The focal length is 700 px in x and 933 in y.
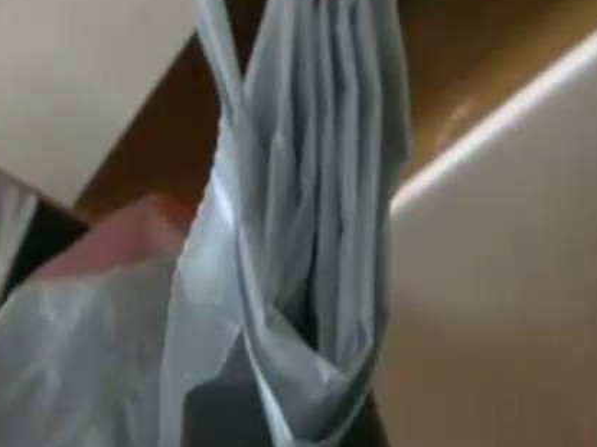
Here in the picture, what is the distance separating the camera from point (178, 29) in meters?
0.39

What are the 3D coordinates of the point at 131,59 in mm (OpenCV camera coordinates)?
(-98, -72, 409)

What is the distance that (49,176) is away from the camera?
498mm

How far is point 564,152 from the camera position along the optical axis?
7.21 inches

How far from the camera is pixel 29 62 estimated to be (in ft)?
1.37

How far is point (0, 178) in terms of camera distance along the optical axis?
0.56 metres

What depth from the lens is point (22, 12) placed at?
0.39 metres

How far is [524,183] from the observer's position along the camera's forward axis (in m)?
0.19

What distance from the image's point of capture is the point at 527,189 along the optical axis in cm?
19.2

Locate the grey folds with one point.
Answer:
(310, 245)
